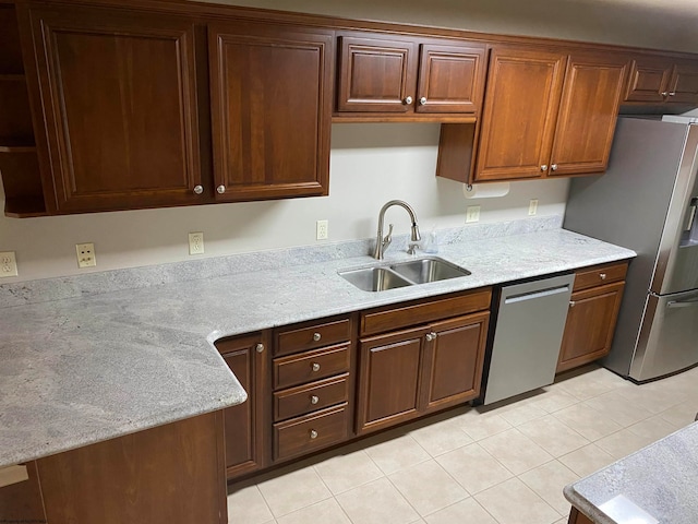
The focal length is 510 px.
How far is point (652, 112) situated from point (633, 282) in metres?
1.25

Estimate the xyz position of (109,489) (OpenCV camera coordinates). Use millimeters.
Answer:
(-734, 697, 1559)

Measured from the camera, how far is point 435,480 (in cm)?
243

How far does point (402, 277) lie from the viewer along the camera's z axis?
8.89 ft

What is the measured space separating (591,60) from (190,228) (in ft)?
7.63

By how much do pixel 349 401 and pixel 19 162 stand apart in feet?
5.67

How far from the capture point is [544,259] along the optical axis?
2.94 m

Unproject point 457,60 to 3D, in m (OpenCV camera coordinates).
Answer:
(0.52, -0.96, 2.42)

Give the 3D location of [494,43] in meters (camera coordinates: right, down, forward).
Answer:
(0.71, -1.07, 2.48)

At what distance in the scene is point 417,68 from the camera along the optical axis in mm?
2334

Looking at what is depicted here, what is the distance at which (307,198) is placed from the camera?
2.49m

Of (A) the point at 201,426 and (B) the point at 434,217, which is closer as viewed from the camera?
(A) the point at 201,426

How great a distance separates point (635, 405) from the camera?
3.10 meters

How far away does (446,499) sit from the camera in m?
2.33

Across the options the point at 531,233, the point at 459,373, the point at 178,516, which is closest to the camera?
the point at 178,516

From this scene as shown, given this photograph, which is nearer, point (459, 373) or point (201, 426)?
point (201, 426)

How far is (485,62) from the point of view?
250cm

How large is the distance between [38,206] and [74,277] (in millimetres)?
410

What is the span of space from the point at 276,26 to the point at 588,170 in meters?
2.13

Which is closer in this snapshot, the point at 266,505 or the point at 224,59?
the point at 224,59

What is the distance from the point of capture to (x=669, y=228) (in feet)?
9.79

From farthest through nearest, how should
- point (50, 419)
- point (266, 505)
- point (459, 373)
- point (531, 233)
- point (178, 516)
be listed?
point (531, 233)
point (459, 373)
point (266, 505)
point (178, 516)
point (50, 419)

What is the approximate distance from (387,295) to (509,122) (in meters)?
1.16
